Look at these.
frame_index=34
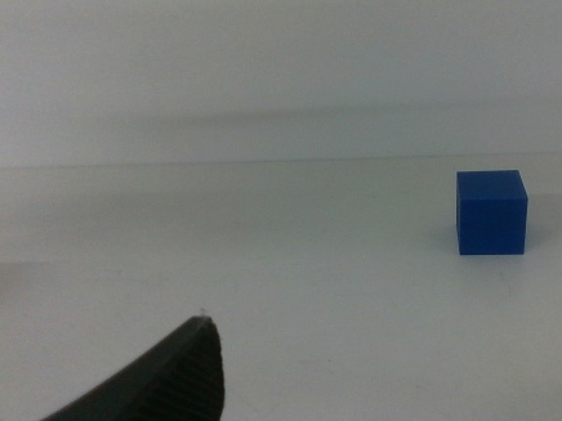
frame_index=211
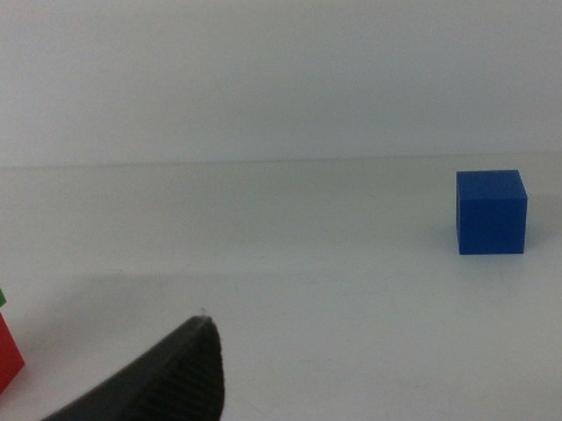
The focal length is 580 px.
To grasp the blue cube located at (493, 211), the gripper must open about 2 inches.
